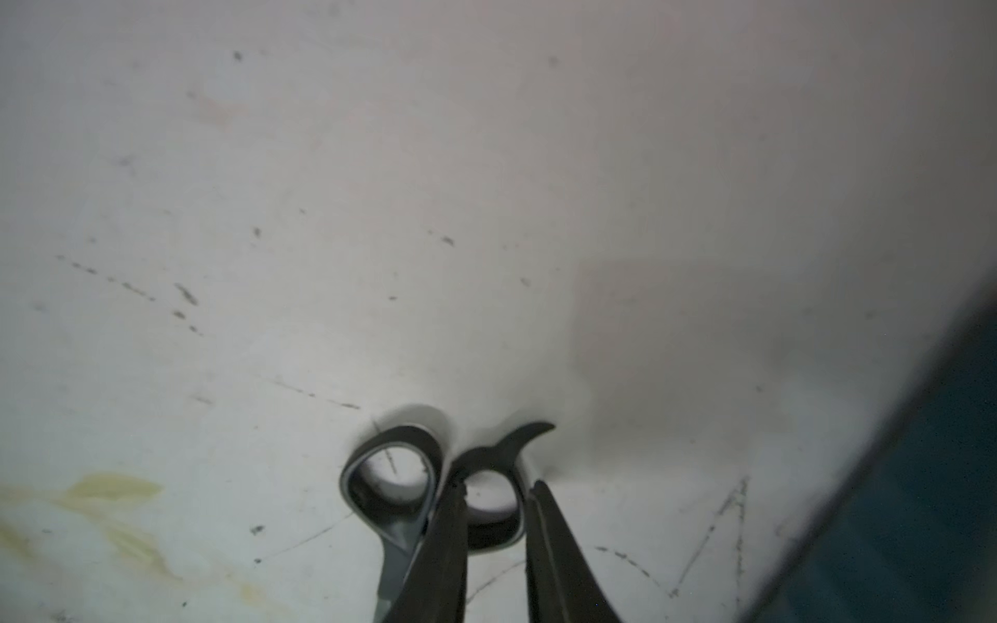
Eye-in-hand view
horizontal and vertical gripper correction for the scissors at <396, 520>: 0.030 metres to the left, then 0.013 metres down
